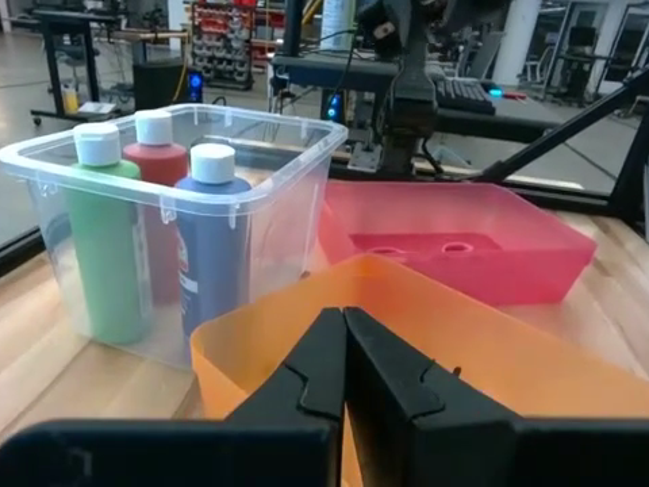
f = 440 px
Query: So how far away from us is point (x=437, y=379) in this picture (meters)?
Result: 0.069 meters
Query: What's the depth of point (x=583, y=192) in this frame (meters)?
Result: 0.750 meters
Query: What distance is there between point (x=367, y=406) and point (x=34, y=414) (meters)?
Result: 0.284 meters
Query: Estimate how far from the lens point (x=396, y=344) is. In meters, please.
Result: 0.084 meters
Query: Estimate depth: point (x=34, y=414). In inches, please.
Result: 10.6 inches
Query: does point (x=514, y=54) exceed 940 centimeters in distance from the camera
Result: No
